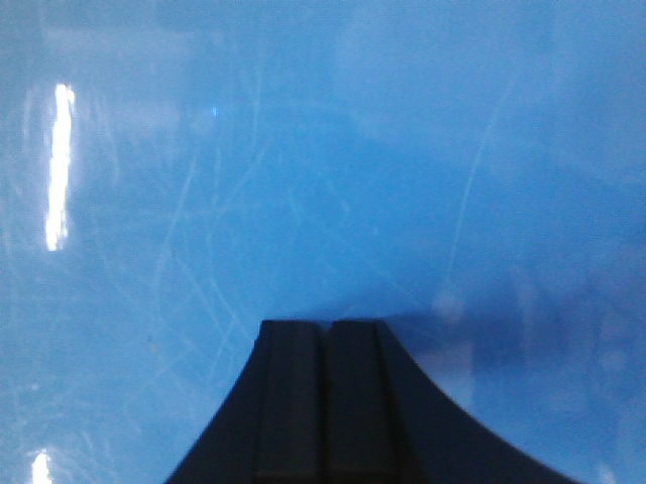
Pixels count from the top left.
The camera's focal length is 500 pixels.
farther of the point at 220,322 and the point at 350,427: the point at 220,322
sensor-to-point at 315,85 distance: 107 millimeters
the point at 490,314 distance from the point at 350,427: 51 millimeters
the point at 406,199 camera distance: 110 millimeters
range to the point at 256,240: 111 millimeters
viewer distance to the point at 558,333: 115 millimeters
